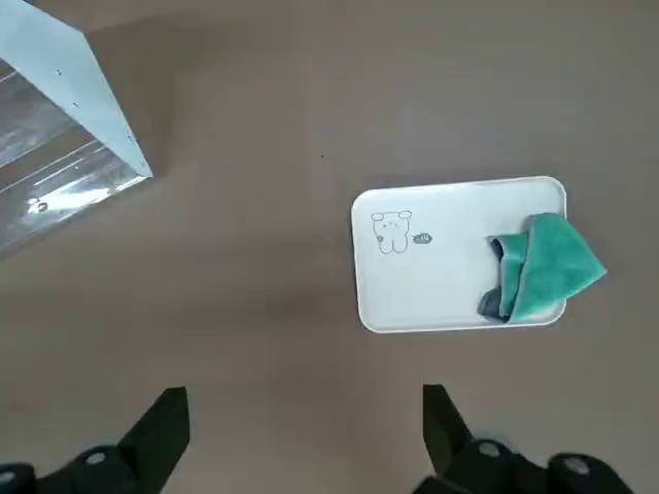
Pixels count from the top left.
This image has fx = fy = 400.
Give me the depth of the cloth at column 551, row 266. Answer: About 54.9 centimetres
what's the real distance the cloth at column 551, row 266 to the spot at pixel column 496, row 176 Answer: About 14.7 centimetres
I'm wondering how far the spot at pixel column 181, row 127 is from the spot at pixel column 227, row 432. Answer: About 50.9 centimetres
